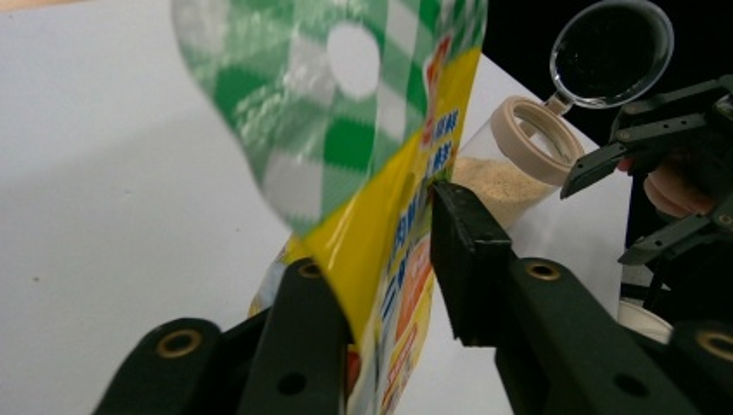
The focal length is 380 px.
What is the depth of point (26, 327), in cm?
16.3
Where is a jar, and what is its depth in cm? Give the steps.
Position in the image: (516, 159)
Opposite edges: (481, 126), (553, 191)
Size in pixels = sqrt((553 - 481)**2 + (191 - 126)**2) = 97 px
Physical size ~ 7.4 cm
Depth = focal length * physical size / size in pixels = 380 * 7.4 / 97 = 29.0 cm
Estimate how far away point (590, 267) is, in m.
0.371
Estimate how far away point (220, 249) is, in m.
0.222
